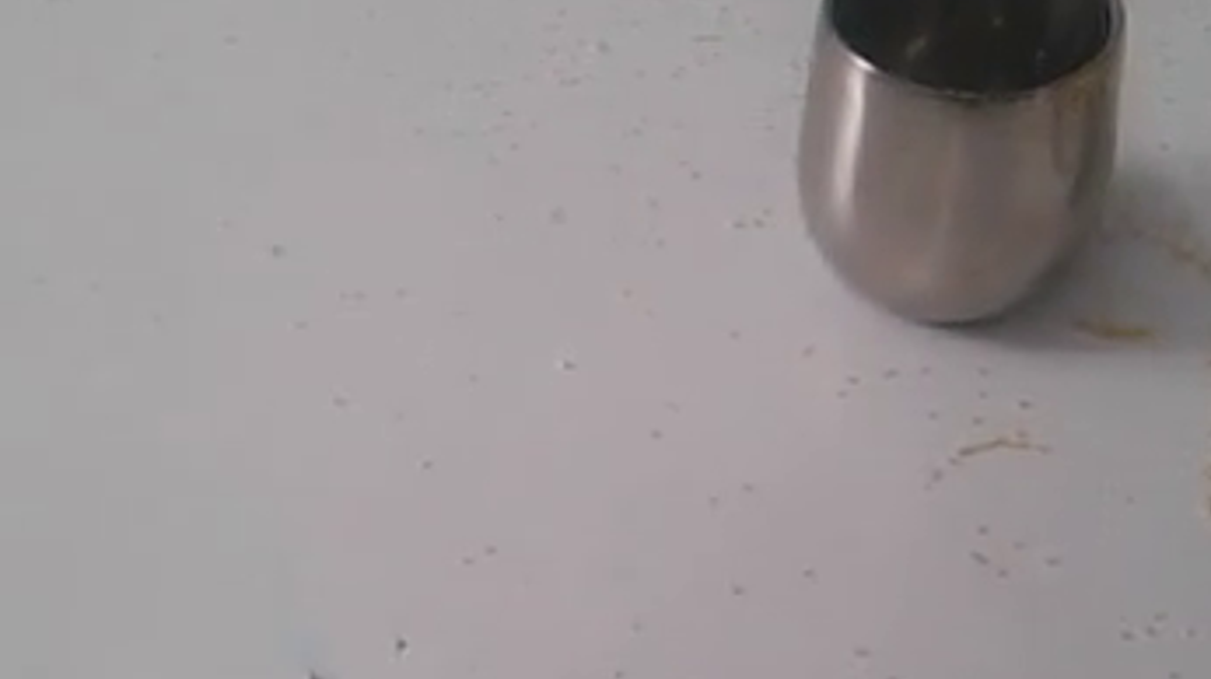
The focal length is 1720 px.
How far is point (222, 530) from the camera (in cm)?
39.2
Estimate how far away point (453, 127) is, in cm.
49.2
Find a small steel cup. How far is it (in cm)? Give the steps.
Pixel: (953, 162)
Endpoints: (806, 100), (1114, 149)
Span in the image = sqrt((1114 - 806)^2 + (149 - 100)^2) = 312 px
Real span: about 7.0 cm
Distance from the camera = focal length * real span / span in the image = 1720 * 7.0 / 312 = 38.6 cm
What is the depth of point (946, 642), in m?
0.36
